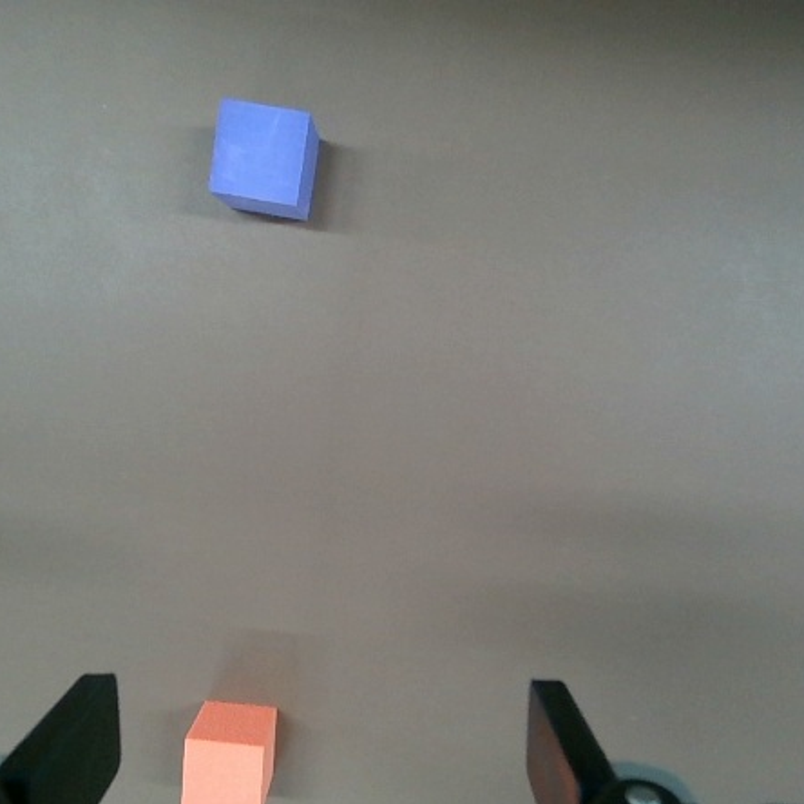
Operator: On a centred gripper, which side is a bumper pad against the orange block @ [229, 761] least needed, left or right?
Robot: right
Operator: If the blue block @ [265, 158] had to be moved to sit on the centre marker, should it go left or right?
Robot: right
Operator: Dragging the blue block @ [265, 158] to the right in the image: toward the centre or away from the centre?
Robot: toward the centre
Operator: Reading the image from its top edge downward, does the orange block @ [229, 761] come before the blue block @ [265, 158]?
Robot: no
